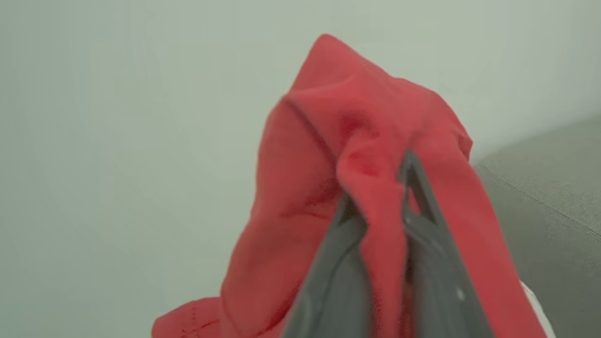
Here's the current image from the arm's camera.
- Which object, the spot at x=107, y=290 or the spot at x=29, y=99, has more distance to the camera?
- It would be the spot at x=107, y=290.
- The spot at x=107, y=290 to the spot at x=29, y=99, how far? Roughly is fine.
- Around 254 millimeters, point to point.
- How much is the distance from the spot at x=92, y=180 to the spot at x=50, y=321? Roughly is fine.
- The distance is about 195 millimeters.
